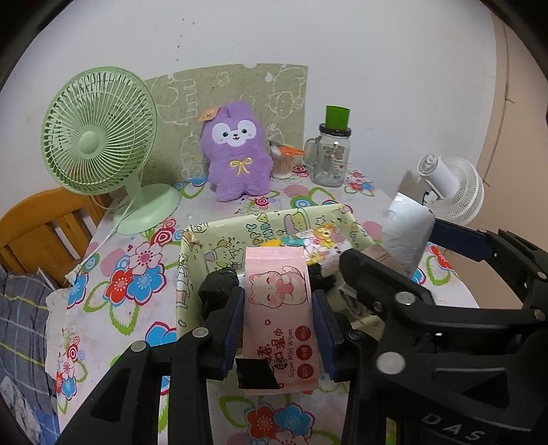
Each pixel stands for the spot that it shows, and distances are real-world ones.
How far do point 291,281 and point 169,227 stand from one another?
1.074 ft

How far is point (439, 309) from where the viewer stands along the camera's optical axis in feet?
0.168

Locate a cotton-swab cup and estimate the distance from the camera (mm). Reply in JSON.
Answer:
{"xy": [284, 162], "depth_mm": 468}

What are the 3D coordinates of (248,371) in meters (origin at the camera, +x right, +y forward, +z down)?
(-0.014, 0.093, 0.068)

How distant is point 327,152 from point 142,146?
0.362 metres

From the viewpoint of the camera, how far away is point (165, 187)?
439 millimetres

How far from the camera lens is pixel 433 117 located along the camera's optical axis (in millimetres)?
534

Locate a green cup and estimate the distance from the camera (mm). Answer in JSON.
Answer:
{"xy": [338, 118], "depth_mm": 372}

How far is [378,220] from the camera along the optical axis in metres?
0.388

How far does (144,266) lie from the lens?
29.7cm

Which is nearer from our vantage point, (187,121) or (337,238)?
(337,238)

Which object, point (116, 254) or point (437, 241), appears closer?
point (437, 241)

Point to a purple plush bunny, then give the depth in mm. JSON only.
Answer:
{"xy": [236, 153], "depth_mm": 383}

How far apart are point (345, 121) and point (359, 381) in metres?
0.454

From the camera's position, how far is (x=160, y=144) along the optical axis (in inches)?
16.48

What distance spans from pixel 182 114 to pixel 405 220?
491 millimetres

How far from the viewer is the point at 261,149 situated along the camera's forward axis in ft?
1.343

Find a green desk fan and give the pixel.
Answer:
(99, 137)

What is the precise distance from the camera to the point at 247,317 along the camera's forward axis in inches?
4.31

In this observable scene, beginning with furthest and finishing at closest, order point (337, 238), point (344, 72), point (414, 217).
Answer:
point (344, 72) → point (337, 238) → point (414, 217)

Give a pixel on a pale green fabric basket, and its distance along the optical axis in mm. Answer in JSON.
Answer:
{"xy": [191, 253], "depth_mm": 209}

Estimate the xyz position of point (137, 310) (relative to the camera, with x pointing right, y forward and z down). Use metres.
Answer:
(-0.197, 0.239, 0.101)
